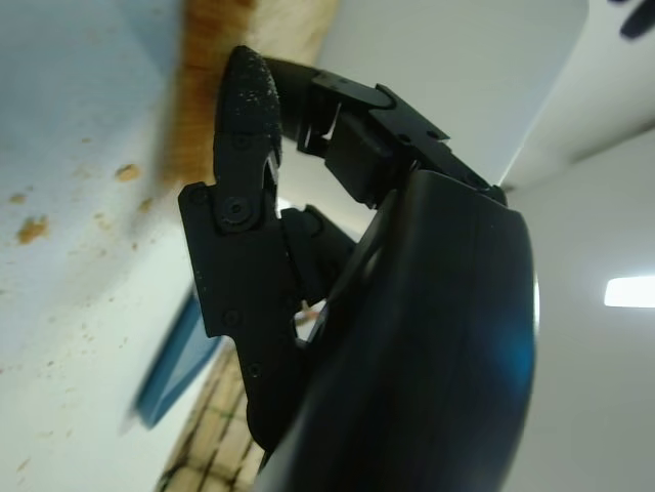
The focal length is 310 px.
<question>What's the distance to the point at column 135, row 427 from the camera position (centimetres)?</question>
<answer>I'd estimate 23.1 cm.</answer>
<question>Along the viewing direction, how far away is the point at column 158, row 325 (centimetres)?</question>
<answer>Around 17.7 cm.</answer>
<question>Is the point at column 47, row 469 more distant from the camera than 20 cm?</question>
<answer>No</answer>
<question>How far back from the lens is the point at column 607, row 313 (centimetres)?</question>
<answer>Close to 278.3 cm.</answer>
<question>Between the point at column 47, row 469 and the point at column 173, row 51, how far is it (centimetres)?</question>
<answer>My estimate is 16.9 cm.</answer>
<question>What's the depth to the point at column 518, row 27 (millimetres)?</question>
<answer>Somewhere near 191 mm.</answer>
